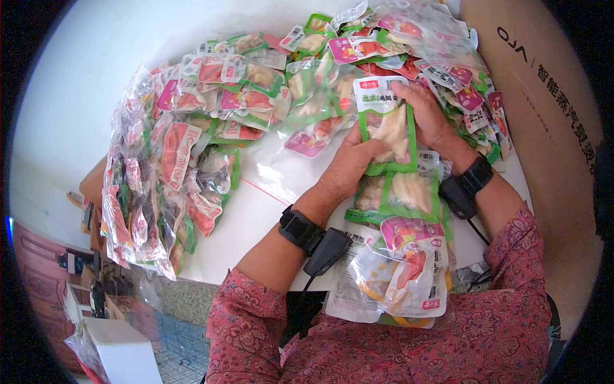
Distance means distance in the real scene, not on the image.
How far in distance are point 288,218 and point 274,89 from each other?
26.3cm

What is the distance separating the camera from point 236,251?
333mm

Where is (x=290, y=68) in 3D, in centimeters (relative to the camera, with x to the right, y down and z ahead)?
(-4.5, -29.3, 39.9)

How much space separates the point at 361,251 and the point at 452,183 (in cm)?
17.0

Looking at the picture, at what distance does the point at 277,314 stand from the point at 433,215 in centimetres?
24.2

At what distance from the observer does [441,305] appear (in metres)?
0.163

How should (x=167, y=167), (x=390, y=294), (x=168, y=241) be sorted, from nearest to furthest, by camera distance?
1. (x=390, y=294)
2. (x=168, y=241)
3. (x=167, y=167)

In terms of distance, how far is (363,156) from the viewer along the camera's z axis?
23.2cm

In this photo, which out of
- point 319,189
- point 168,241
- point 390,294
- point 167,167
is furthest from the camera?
point 167,167

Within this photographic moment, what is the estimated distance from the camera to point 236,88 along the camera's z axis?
309 mm

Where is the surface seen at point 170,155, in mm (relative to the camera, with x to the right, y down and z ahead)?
(-285, -75, 321)

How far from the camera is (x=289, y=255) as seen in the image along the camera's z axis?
24.2 centimetres

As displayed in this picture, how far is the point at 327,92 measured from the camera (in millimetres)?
339

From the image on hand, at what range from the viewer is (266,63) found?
1.280 ft

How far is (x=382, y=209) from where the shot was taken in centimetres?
22.8

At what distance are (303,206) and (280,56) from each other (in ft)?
1.274

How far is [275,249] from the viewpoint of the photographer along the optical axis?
0.243 metres

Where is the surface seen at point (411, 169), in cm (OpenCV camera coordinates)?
(14.6, -3.3, 25.4)

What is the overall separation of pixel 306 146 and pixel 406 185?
0.584 ft

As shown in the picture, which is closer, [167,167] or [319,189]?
[319,189]

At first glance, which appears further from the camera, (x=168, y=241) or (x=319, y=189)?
(x=168, y=241)

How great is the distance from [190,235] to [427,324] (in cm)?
41.2
